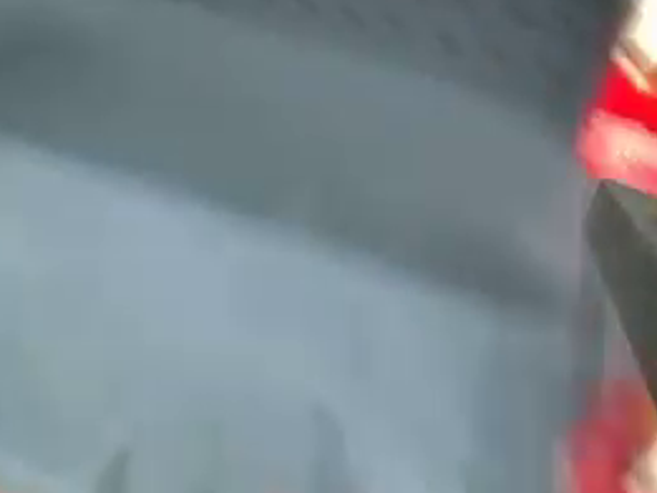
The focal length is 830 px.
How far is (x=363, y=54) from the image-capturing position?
1.404 ft

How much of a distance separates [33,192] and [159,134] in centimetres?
6.4

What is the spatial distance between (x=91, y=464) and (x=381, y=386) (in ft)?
0.330

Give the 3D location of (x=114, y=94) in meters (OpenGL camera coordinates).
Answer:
(-0.100, 0.071, -0.373)

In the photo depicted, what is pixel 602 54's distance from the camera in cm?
42.4

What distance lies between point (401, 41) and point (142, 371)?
23.4cm

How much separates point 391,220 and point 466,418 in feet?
0.309

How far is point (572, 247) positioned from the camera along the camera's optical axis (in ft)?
1.167

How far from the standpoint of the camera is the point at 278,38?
42.8cm

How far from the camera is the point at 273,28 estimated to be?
0.431m

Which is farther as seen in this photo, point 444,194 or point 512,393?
point 444,194

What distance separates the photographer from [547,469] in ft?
0.914

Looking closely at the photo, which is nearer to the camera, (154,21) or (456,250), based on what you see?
(456,250)

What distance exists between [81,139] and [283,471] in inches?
6.84

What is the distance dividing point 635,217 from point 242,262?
8.33 inches

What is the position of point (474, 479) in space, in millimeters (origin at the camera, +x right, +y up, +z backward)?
(45, -74, -271)

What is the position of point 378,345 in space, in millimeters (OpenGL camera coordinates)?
(17, -35, -300)

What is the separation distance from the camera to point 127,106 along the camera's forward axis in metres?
0.368

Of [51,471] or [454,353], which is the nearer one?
[51,471]

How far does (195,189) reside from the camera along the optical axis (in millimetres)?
338

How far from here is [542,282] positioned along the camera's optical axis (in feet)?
1.107

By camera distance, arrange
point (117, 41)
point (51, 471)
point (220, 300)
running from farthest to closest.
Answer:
point (117, 41), point (220, 300), point (51, 471)

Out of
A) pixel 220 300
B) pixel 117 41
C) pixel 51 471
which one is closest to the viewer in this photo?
pixel 51 471
